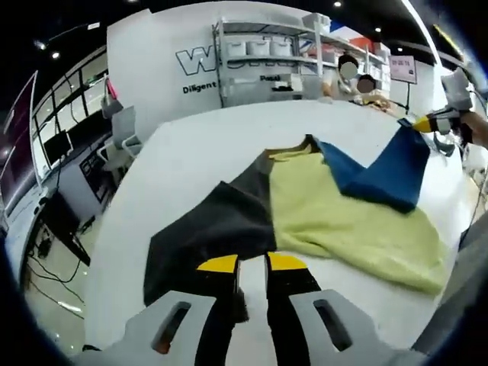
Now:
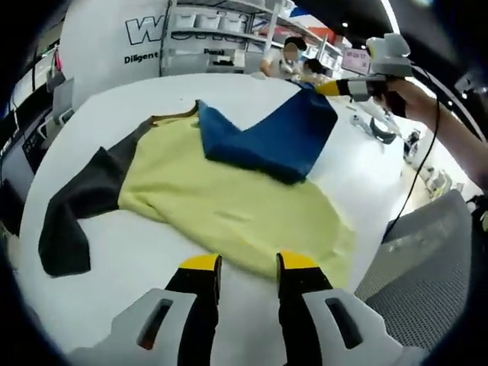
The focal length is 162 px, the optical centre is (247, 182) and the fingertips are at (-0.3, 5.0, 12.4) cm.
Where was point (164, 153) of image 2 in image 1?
[301, 190]
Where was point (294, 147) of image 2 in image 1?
[406, 182]
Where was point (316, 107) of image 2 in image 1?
[417, 145]
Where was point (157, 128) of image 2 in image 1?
[281, 163]
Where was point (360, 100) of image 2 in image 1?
[443, 133]
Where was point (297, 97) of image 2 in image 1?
[399, 134]
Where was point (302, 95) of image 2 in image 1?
[404, 133]
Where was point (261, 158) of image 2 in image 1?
[387, 193]
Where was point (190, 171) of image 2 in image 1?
[335, 208]
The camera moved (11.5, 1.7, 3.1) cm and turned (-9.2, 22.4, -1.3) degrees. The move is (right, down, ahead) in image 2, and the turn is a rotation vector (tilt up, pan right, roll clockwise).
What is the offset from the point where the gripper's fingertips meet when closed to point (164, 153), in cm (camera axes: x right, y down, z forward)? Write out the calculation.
Same point in image 1: (301, 190)
Lens distortion: too large to triangulate
Depth ~ 22.6 cm
Right of the camera ~ -13.0 cm
Down from the camera ~ -4.6 cm
From the fingertips = (right, down, depth) - fingertips = (-13.0, -4.6, 22.6) - (-0.3, 5.0, 12.4) = (-12.7, -9.6, 10.2) cm
If I closed now, would that point be between the fingertips? no
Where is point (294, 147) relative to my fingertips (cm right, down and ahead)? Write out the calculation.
Same point in image 1: (406, 182)
Lens distortion: too large to triangulate
Depth ~ 23.4 cm
Right of the camera ~ 7.1 cm
Down from the camera ~ -5.3 cm
From the fingertips = (right, down, depth) - fingertips = (7.1, -5.3, 23.4) - (-0.3, 5.0, 12.4) = (7.4, -10.3, 11.0) cm
If I closed now, would that point be between the fingertips? no
